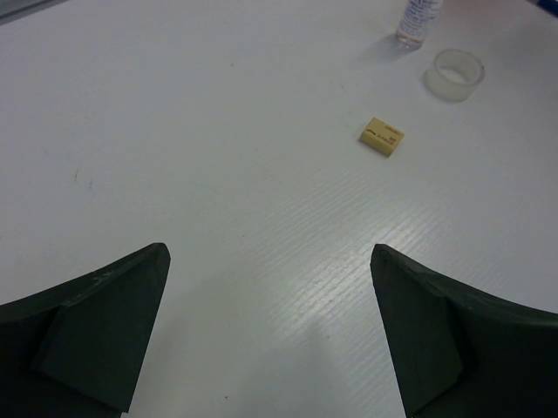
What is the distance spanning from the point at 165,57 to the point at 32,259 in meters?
0.221

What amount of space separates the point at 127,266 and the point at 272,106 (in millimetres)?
242

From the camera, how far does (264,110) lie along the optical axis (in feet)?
1.043

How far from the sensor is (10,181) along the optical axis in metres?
0.278

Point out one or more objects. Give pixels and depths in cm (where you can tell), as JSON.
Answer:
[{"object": "tan eraser", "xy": [382, 136], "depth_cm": 29.7}, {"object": "bottle", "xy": [417, 22], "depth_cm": 33.4}, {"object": "tape ring", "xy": [459, 75]}]

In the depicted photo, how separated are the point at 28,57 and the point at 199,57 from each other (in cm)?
16.7

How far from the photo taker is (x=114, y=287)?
0.103 meters

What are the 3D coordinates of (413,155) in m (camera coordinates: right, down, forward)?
(0.118, -0.052, 0.304)

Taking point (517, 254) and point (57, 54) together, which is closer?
point (517, 254)

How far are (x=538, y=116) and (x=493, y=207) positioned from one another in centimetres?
12.3

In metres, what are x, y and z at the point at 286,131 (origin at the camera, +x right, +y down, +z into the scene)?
(0.005, -0.074, 0.309)

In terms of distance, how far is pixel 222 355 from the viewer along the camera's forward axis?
0.761 ft

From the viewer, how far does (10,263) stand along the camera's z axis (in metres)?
0.251

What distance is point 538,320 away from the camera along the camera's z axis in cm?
6.4

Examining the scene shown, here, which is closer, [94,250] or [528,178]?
[94,250]

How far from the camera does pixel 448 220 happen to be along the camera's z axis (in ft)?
0.915

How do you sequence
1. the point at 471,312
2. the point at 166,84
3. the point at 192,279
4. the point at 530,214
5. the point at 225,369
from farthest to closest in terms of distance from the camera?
the point at 166,84 > the point at 530,214 > the point at 192,279 > the point at 225,369 > the point at 471,312

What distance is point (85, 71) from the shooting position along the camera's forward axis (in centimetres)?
32.8
